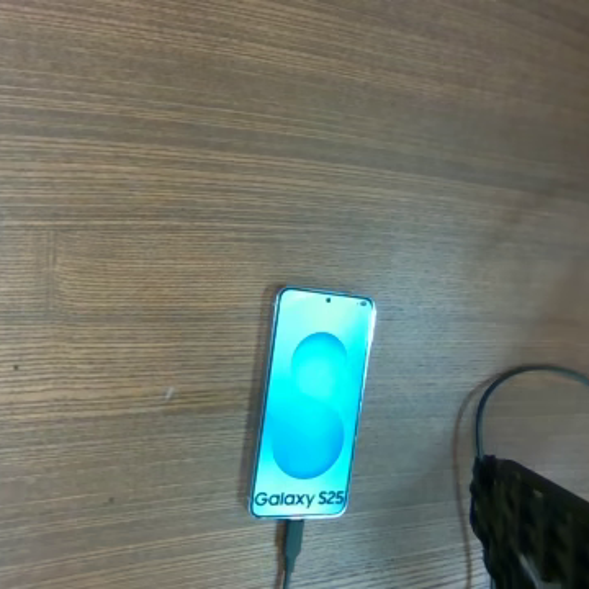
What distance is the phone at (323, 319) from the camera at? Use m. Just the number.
0.335
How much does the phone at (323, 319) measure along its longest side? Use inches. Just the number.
5.8
